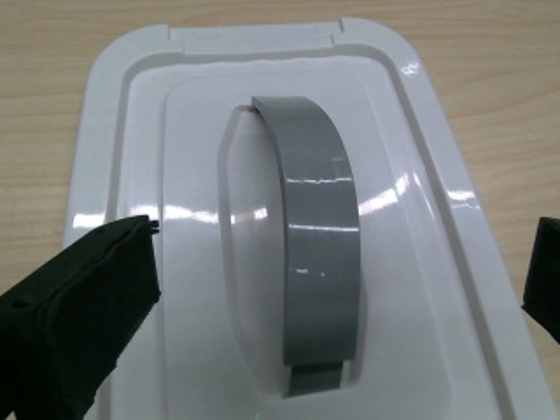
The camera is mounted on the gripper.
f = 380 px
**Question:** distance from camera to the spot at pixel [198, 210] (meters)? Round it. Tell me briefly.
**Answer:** Estimated at 0.16 m.

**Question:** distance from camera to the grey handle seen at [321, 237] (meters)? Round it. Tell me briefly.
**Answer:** Estimated at 0.12 m.

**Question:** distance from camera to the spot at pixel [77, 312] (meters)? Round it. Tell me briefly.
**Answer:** Estimated at 0.06 m.

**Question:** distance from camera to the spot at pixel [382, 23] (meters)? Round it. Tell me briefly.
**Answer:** Estimated at 0.23 m.

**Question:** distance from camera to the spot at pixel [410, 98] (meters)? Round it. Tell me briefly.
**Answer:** Estimated at 0.19 m.

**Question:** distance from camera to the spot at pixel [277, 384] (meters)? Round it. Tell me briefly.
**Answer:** Estimated at 0.13 m.

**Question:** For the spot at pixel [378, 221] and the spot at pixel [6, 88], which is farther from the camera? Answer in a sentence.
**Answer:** The spot at pixel [6, 88], it's more distant.

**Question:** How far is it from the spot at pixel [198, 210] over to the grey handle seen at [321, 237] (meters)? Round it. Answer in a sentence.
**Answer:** They're about 0.07 m apart.

